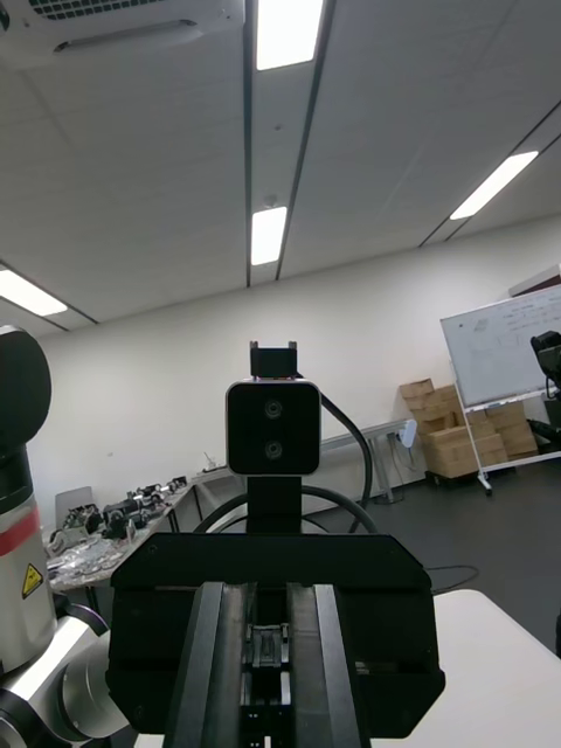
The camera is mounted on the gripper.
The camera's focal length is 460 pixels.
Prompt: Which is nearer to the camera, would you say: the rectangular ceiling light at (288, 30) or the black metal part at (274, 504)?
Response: black metal part

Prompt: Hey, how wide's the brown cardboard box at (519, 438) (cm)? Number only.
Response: 26.9

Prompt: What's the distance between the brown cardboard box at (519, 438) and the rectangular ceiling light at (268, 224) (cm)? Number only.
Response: 308.5

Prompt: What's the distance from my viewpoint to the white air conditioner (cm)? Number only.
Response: 153.2

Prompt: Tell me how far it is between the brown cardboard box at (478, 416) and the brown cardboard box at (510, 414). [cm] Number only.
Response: 30.5

